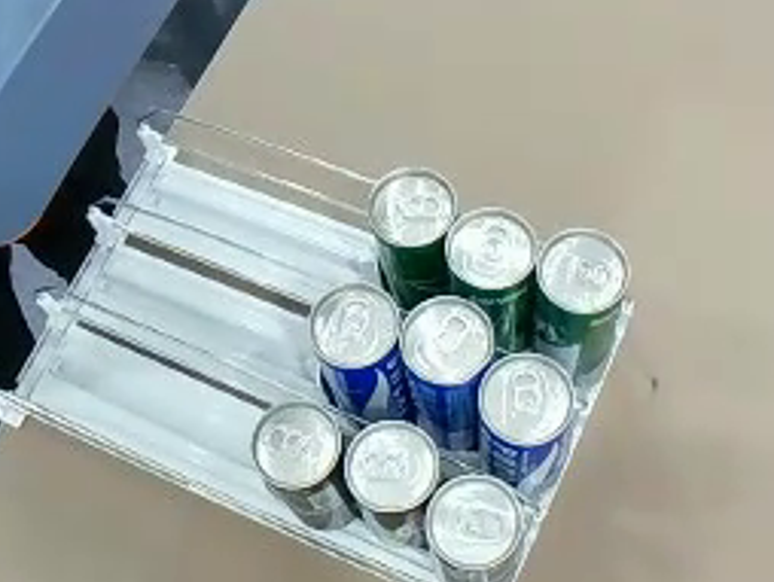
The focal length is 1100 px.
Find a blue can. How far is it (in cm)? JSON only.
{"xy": [358, 321], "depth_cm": 60.3}
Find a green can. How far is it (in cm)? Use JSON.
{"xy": [580, 269], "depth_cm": 58.9}
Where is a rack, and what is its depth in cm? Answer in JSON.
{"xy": [175, 342], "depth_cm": 76.7}
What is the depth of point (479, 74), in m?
0.80
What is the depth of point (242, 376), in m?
0.75
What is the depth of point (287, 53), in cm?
83.1
